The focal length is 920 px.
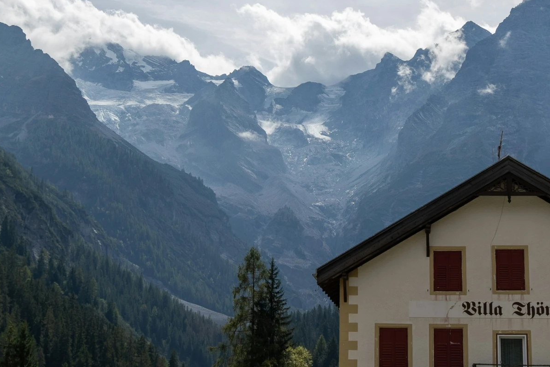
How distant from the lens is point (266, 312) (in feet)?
262

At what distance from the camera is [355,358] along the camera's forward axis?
36956 mm

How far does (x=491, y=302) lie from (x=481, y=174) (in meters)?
5.24

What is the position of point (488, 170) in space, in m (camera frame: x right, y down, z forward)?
(8.66, -0.51, 36.94)

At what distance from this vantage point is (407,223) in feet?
122

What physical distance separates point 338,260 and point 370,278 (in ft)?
4.85

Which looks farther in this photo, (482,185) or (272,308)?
(272,308)

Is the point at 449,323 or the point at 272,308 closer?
the point at 449,323

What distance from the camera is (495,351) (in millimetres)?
36421

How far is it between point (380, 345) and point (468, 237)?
18.8ft

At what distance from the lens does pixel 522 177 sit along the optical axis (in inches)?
1469

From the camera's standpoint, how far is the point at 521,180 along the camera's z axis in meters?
37.4

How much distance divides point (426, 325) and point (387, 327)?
1.56 m

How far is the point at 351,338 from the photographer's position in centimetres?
3716

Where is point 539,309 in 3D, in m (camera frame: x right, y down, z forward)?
(10.60, 5.06, 36.63)

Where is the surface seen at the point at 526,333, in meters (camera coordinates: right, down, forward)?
(10.06, 6.01, 36.57)

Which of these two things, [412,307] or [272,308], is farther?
[272,308]

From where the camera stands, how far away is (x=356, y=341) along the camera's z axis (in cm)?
3716

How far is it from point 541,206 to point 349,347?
983cm

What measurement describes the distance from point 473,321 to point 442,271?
237 centimetres

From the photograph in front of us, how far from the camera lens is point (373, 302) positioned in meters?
37.5
